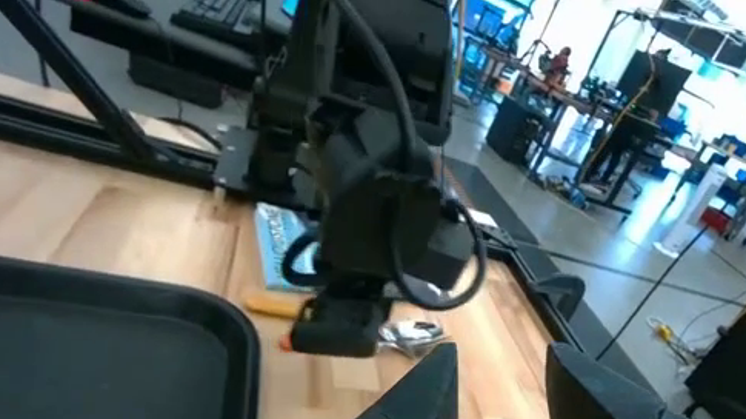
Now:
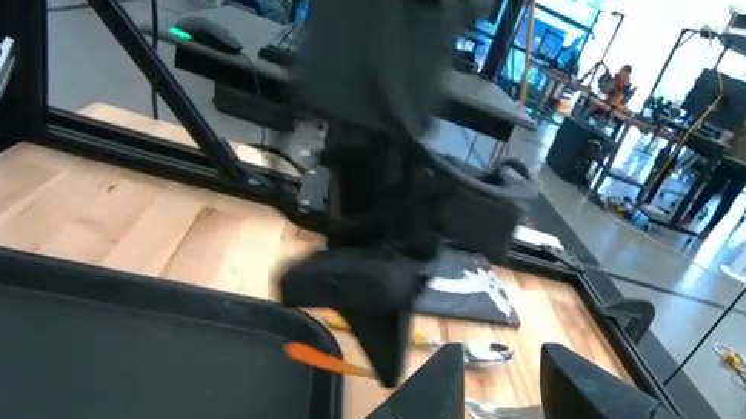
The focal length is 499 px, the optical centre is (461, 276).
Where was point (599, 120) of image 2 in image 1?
[538, 100]
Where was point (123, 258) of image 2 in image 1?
[5, 240]
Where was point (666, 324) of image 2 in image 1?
[600, 299]
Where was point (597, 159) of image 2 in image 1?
[536, 139]
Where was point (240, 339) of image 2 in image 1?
[145, 327]
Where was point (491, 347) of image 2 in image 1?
[416, 325]
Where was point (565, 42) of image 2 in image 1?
[503, 20]
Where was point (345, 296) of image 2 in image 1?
moved
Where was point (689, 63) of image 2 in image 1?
[623, 45]
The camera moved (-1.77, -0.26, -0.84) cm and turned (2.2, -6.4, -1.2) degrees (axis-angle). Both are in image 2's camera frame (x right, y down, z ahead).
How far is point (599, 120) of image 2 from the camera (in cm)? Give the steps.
Same point in image 1: (538, 100)
Lens distortion: small
With the camera's turn undone = (538, 100) rotated by (-2.2, 6.4, 1.2) degrees = (598, 120)
Disparity in x = 598 - 599 = -1 px, too small to triangulate
Depth by eye ≈ 492.9 cm
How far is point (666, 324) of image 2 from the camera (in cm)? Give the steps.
Same point in image 1: (600, 299)
Lens distortion: small
With the camera's turn undone = (600, 299) rotated by (-2.2, 6.4, 1.2) degrees = (662, 323)
Disparity in x = 662 - 666 = -4 px, too small to triangulate
Depth by eye ≈ 308.7 cm
